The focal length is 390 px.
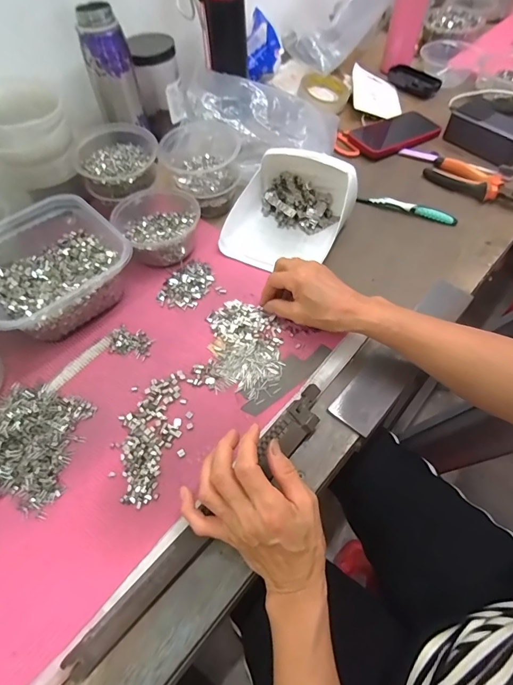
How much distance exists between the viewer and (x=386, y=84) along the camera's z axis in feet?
2.615

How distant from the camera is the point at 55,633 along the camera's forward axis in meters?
0.317

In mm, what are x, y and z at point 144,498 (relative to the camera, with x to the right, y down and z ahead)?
(-106, 148, 367)

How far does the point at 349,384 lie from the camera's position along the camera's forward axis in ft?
1.448

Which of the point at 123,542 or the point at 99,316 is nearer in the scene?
the point at 123,542

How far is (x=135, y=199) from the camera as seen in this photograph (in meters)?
0.549

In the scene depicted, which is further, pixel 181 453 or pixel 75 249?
pixel 75 249

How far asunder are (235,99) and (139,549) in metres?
0.637

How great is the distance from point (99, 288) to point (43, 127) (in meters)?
0.248

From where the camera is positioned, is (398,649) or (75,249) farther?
(75,249)

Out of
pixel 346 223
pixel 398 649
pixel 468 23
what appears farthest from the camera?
pixel 468 23

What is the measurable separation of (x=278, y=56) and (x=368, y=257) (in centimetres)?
51.9

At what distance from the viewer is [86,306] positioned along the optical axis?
45.1cm

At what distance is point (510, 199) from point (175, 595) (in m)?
0.676

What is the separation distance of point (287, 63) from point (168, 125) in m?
0.314

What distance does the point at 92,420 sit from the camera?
0.415m

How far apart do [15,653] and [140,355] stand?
11.04 inches

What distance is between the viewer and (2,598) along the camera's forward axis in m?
0.331

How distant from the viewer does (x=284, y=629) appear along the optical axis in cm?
31.4

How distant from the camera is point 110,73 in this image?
54.8 cm

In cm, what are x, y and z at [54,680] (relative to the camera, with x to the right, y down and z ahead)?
(-15.6, 26.0, 29.8)

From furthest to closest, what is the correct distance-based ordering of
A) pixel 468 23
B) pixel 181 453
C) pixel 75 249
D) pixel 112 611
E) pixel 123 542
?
pixel 468 23
pixel 75 249
pixel 181 453
pixel 123 542
pixel 112 611

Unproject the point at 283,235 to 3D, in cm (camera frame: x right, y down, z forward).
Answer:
(3.9, -15.7, 56.9)
